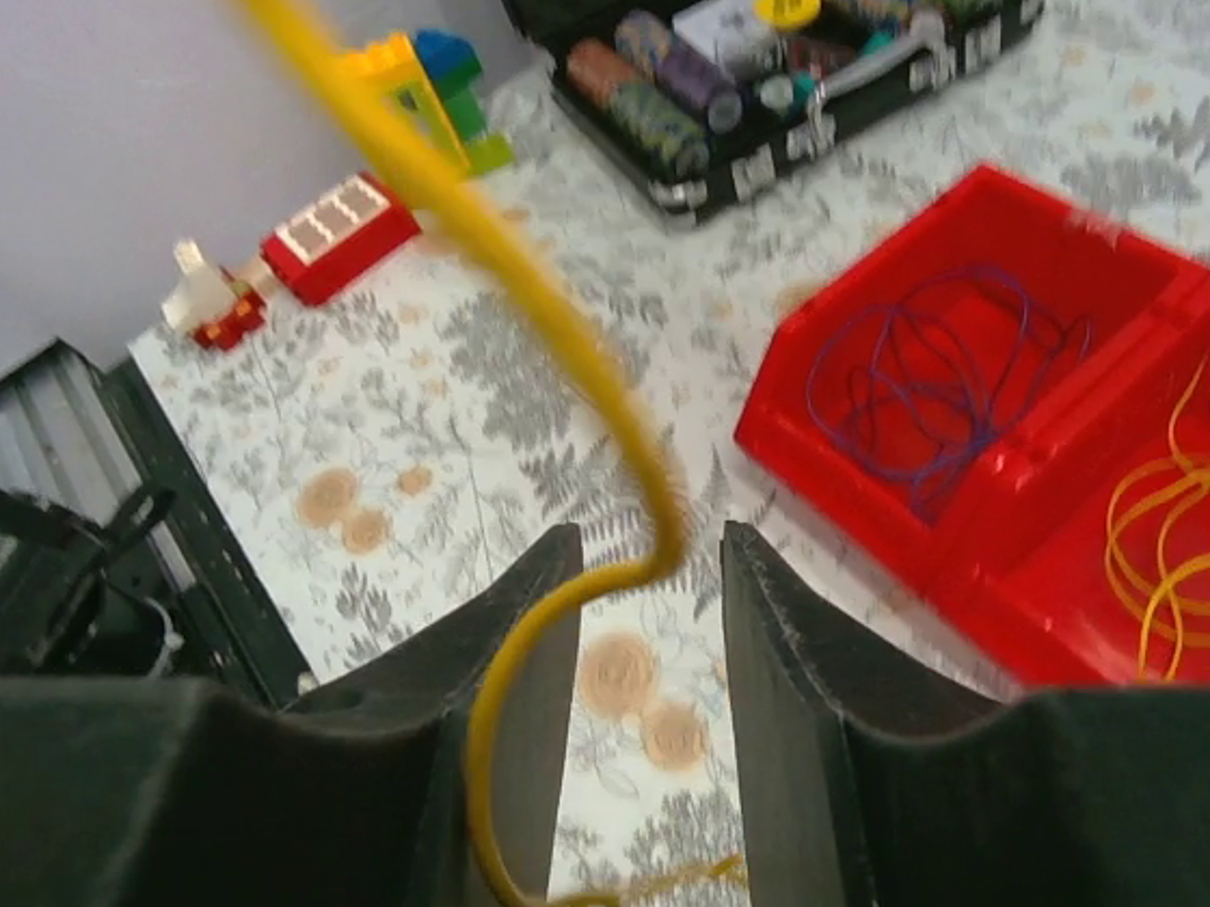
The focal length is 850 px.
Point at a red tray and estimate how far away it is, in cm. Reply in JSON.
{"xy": [1005, 556], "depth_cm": 34.8}
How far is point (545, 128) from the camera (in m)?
0.661
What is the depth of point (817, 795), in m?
0.062
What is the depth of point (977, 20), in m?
0.550
